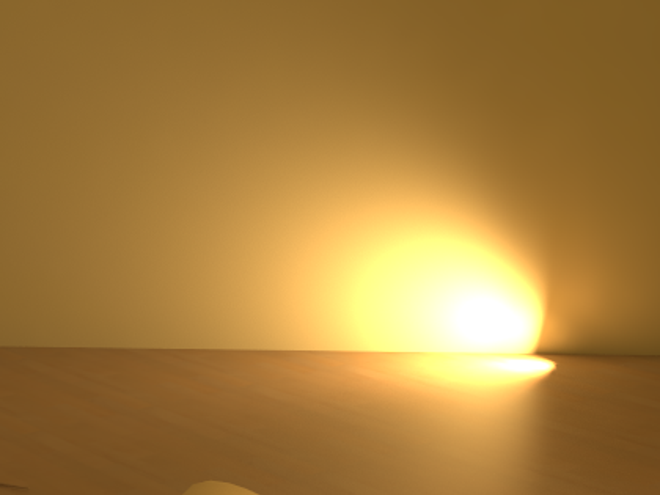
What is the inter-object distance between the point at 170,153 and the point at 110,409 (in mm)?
1045

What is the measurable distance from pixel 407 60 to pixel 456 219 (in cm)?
56

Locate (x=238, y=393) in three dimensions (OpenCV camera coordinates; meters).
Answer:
(-0.29, 0.46, 4.34)

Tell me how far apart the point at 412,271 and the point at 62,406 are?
132 cm

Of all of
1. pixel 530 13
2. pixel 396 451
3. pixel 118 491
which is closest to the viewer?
pixel 118 491

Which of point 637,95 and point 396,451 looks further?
point 637,95

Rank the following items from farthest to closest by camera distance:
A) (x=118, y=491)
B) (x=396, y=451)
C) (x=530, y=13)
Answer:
(x=530, y=13)
(x=396, y=451)
(x=118, y=491)

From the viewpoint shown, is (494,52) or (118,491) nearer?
(118,491)

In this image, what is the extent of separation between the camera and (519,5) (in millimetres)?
4647

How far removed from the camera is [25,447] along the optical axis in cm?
380

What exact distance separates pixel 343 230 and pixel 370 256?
0.13 metres

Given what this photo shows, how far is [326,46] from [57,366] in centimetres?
141

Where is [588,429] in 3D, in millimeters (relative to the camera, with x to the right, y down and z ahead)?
(718, 510, 3962)

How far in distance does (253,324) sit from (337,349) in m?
0.30

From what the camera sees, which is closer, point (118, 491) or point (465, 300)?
point (118, 491)

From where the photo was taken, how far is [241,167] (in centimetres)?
480

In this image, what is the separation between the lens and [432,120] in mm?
4730

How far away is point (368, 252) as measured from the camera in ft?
15.8

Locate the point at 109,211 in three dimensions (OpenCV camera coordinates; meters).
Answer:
(-0.78, -0.13, 4.86)

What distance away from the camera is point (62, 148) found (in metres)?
4.84

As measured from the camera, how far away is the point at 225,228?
4.84 meters

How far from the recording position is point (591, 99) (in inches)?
184

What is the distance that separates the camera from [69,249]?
4.89 m
